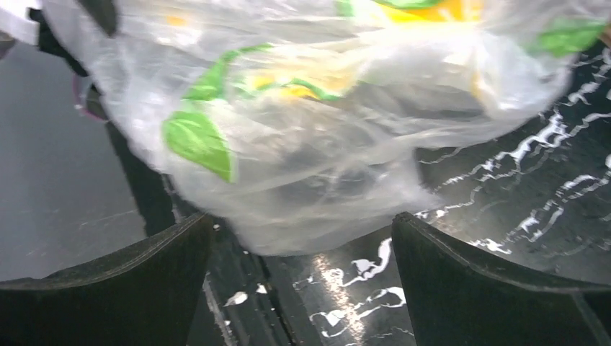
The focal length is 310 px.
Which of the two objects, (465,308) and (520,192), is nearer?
(465,308)

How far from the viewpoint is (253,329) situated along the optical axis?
1.148ft

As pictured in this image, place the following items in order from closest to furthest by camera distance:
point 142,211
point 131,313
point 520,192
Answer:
point 131,313 < point 520,192 < point 142,211

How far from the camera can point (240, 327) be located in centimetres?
35.4

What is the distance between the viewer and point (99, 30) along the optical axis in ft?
0.586

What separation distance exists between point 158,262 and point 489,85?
0.377ft

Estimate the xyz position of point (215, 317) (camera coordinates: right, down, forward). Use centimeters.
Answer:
(-10.7, 16.5, 36.4)

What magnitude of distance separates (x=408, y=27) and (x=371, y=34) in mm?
13

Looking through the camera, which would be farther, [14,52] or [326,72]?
[14,52]

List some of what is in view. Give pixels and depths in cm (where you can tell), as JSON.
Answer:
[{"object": "bag", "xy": [310, 130]}, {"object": "table", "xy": [541, 216], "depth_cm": 29.7}]

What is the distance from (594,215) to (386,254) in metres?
0.193

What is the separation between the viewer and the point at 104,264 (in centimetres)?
8.4

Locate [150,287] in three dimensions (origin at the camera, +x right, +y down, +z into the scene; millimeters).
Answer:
(-45, 32, 89)

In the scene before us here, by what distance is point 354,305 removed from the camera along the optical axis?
12.81 inches

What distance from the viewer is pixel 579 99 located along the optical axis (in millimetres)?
311

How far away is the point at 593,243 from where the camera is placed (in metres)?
0.281

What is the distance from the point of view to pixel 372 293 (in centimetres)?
32.3

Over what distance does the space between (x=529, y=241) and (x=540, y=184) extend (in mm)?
57
